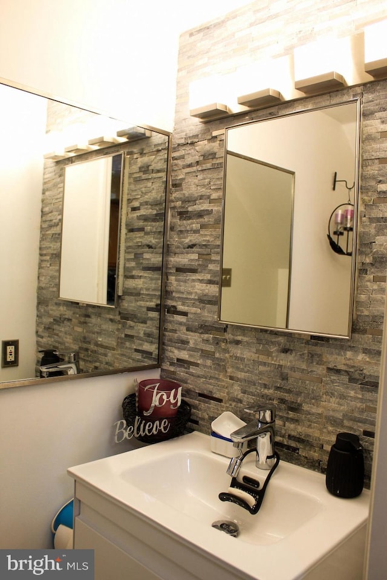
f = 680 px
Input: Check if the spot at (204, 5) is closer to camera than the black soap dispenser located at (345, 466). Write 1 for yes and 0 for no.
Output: 0
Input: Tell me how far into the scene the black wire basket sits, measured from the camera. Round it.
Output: 1.9 m
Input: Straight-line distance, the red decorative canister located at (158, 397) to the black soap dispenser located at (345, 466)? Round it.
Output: 0.6 m
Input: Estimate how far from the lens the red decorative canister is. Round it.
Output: 1.9 m
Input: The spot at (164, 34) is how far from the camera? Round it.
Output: 2.1 m
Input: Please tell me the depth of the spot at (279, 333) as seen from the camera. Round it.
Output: 1.8 m
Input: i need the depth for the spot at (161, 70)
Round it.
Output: 2.1 m
